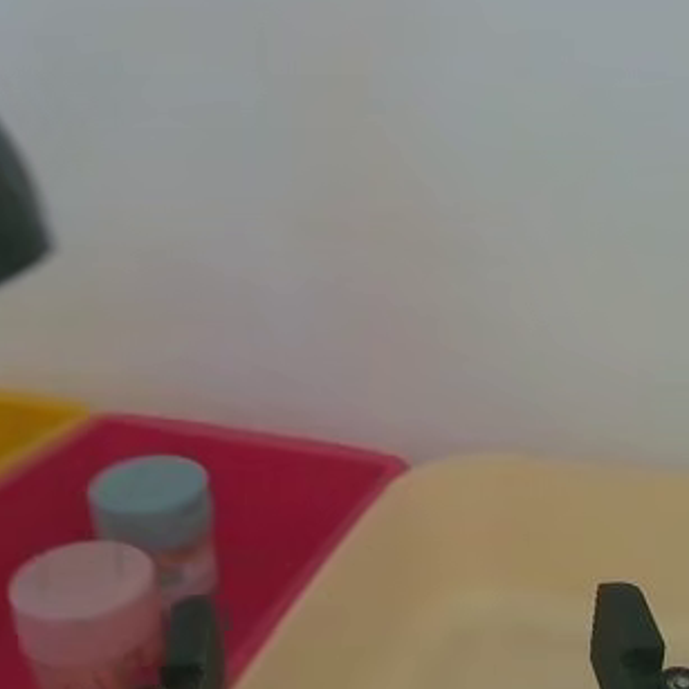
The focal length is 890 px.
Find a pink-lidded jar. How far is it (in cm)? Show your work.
Pixel: (86, 595)
Edge pixels: (18, 641), (160, 606)
Size in pixels = √((160 − 18)² + (641 − 606)²) = 146 px
Actual size ≈ 4.8 cm
Distance = focal length × actual size / size in pixels = 890 × 4.8 / 146 = 29.3 cm
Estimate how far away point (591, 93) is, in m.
0.364
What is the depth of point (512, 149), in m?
0.386
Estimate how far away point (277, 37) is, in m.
0.402
